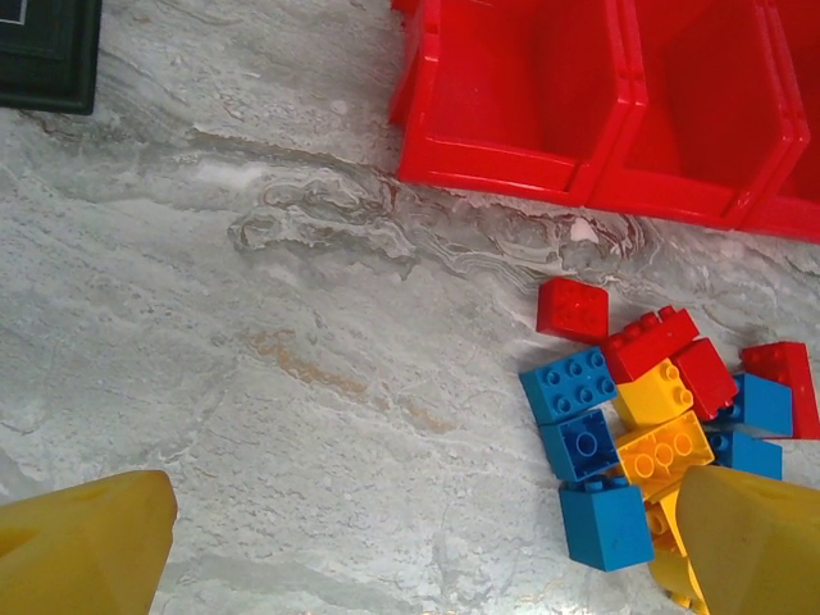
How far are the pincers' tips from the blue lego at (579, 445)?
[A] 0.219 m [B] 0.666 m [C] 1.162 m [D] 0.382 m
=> A
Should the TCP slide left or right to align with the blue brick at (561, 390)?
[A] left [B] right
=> B
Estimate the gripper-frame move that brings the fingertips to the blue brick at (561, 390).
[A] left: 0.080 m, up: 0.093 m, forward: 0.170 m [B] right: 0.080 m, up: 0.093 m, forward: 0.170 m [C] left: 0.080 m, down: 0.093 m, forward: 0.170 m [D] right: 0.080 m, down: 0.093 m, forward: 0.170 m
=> D
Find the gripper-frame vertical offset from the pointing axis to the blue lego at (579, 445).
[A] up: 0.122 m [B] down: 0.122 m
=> B
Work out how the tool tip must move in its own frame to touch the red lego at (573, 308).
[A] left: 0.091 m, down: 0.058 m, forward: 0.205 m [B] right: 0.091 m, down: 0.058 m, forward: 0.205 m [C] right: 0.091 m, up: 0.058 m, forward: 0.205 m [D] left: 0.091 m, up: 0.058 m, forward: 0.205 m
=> B
